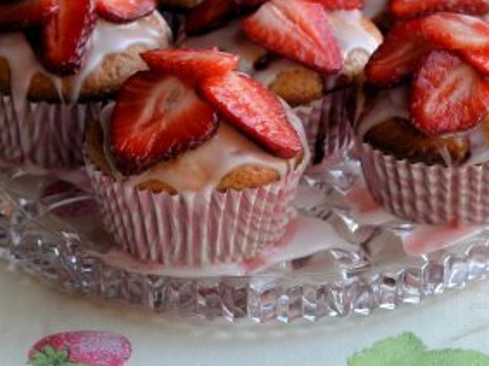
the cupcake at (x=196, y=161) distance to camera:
77.8 centimeters
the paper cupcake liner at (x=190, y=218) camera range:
77.9 centimeters
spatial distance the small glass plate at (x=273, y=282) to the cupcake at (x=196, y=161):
4.5 centimeters
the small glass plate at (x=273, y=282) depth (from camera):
78.1 centimeters
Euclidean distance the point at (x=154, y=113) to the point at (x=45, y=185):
6.5 centimeters
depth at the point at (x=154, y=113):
78.2 centimeters
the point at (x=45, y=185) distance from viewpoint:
82.7 centimeters
